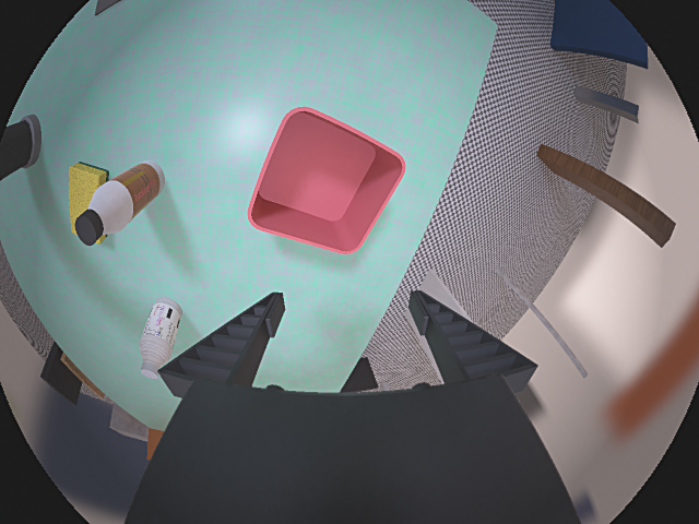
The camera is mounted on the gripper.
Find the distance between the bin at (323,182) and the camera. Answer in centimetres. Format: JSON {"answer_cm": 28.2}
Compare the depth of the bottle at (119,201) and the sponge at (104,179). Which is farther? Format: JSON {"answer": "sponge"}
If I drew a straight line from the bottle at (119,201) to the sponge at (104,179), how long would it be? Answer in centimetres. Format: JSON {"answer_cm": 13.1}
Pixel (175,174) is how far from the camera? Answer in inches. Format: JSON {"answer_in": 8.5}
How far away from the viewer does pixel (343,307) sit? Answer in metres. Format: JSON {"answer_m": 0.438}
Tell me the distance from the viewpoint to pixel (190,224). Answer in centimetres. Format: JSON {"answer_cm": 26.1}
